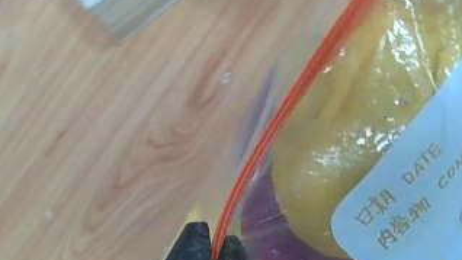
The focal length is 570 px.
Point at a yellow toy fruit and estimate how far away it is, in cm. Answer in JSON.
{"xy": [390, 64], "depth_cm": 15.1}
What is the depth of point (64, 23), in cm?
47.4
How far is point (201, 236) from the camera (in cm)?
13.6
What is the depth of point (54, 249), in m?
0.41
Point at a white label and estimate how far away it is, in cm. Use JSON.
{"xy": [416, 215], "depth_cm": 15.8}
